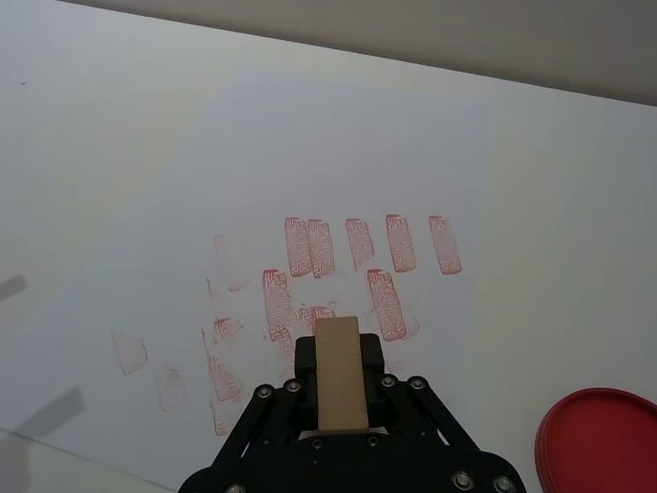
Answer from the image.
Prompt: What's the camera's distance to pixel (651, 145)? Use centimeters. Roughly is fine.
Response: 28 centimeters

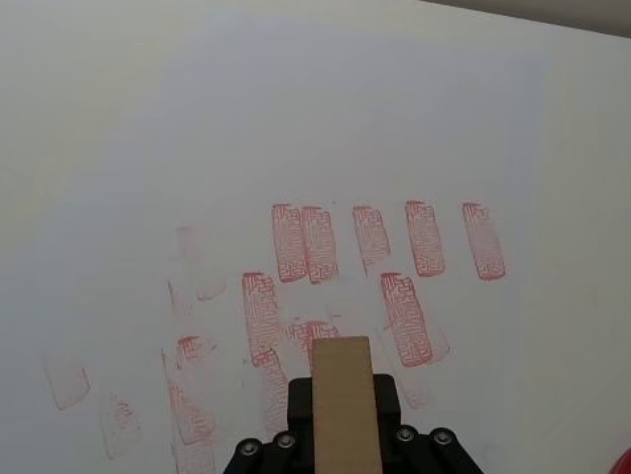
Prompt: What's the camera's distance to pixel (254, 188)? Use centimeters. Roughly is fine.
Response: 24 centimeters

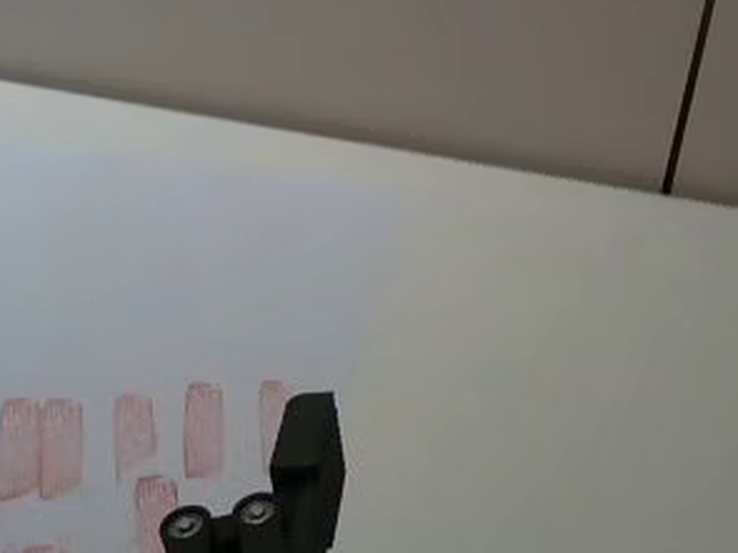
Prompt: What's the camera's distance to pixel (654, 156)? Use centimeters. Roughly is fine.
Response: 48 centimeters

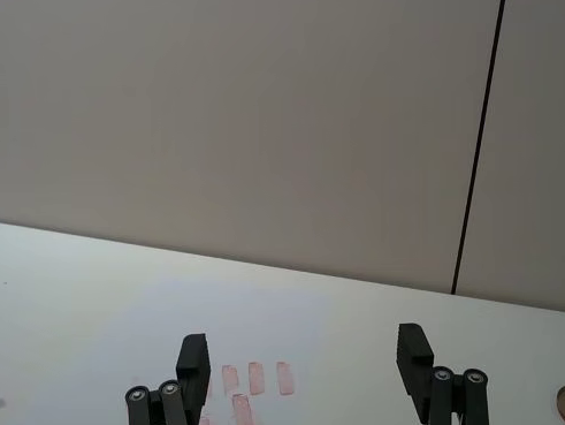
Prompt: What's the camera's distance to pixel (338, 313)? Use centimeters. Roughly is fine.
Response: 50 centimeters

